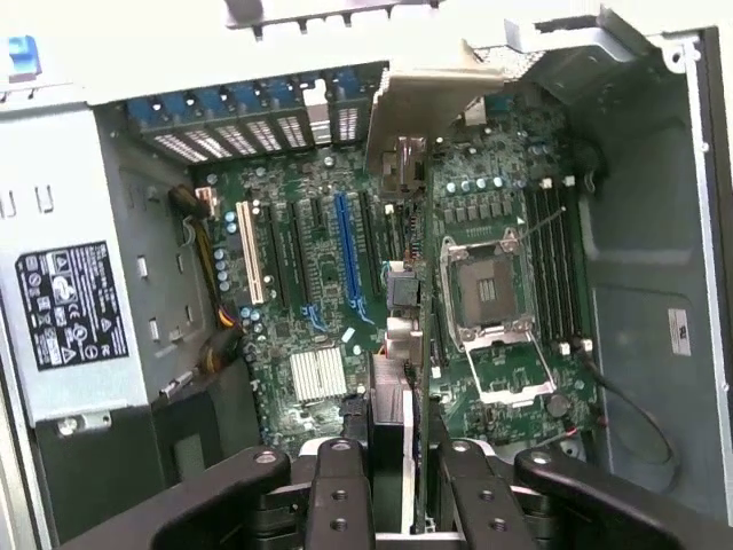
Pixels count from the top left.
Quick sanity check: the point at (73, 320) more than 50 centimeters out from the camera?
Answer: no
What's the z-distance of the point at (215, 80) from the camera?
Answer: roughly 23 centimeters
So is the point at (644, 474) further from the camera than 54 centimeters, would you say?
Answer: no
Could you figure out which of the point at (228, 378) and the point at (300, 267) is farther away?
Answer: the point at (300, 267)
